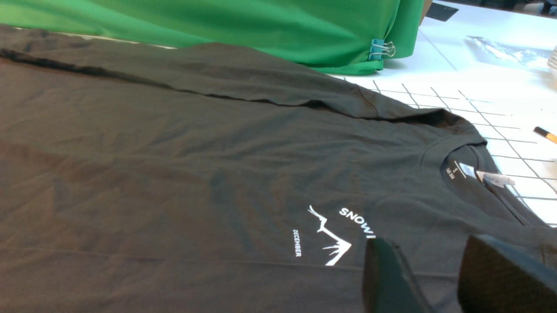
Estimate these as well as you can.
Is the spot at (x=67, y=266) nearer the camera than the spot at (x=96, y=109) is? Write 1 for yes and 0 for no. 1
Does the spot at (x=524, y=182) appear closer to the camera than the spot at (x=469, y=98) in this picture? Write 1 for yes and 0 for no. 1
Is the spot at (x=102, y=290) farther from the camera than the spot at (x=482, y=185)? Write 1 for yes and 0 for no. 0
What is the direct line distance between the spot at (x=240, y=173) and the spot at (x=469, y=98)? [m] Round it. 0.42 m
